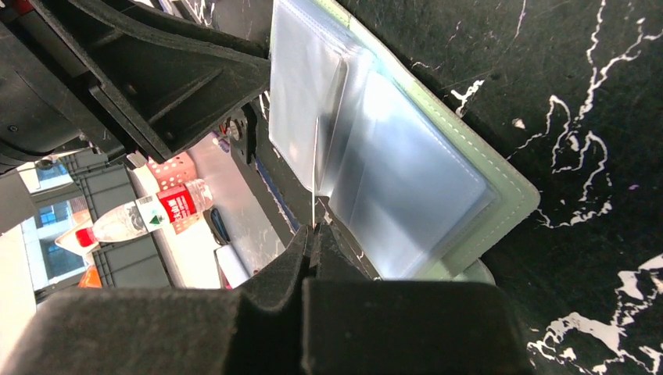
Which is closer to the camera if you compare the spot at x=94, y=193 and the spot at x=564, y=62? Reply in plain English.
The spot at x=564, y=62, I think.

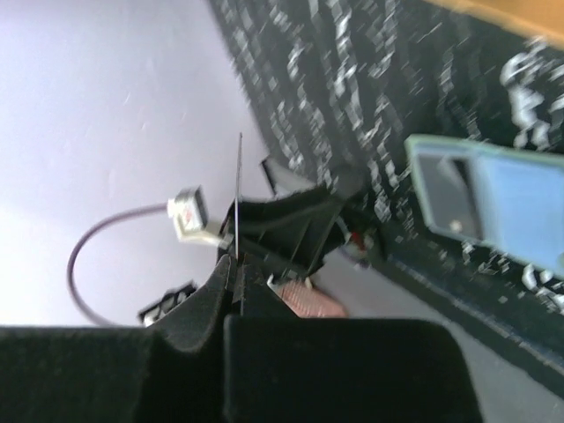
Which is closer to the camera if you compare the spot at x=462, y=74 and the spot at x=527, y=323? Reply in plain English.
The spot at x=462, y=74, I think.

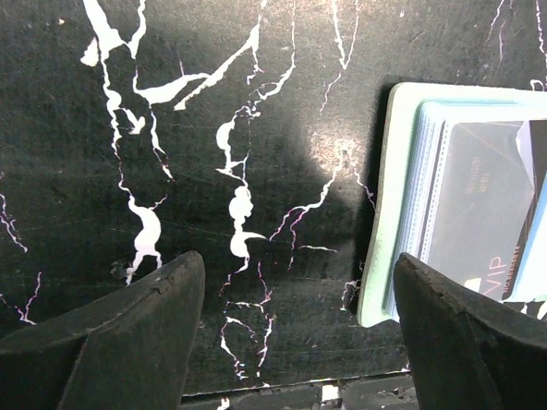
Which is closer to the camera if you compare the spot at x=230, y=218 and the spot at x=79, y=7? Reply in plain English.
The spot at x=79, y=7, I think.

